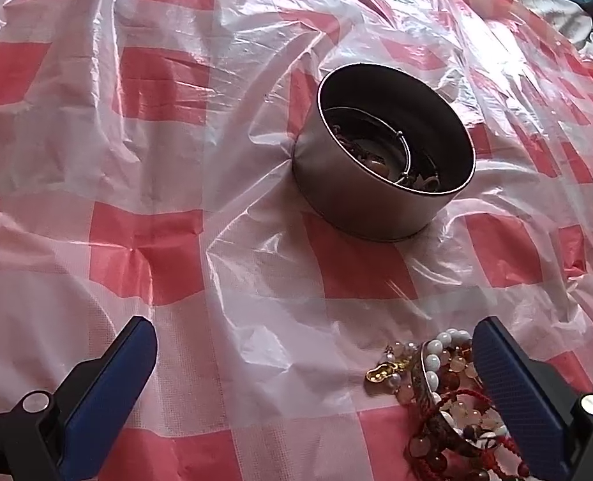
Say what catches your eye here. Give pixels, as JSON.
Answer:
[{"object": "metal tin", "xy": [382, 169]}]

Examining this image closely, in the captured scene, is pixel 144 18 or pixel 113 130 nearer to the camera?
pixel 113 130

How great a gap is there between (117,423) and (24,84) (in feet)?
0.61

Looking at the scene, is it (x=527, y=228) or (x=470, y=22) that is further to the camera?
(x=470, y=22)

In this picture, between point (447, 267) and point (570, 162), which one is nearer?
point (447, 267)

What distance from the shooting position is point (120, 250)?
0.16m

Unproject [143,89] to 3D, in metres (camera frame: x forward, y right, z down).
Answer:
(0.198, -0.087, -0.083)

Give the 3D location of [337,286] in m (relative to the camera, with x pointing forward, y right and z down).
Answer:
(0.182, 0.019, 0.021)

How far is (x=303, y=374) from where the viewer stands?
14.8 centimetres

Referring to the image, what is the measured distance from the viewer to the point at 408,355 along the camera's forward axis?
173mm

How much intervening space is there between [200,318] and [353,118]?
0.506ft

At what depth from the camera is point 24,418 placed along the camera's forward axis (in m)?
0.06

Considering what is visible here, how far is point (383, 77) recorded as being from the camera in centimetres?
22.5

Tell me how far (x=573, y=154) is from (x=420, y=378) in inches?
14.17

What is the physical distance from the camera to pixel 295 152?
216mm

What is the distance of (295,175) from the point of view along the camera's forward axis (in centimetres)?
21.3

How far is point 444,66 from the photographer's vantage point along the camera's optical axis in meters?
0.33

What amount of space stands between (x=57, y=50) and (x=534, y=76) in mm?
580
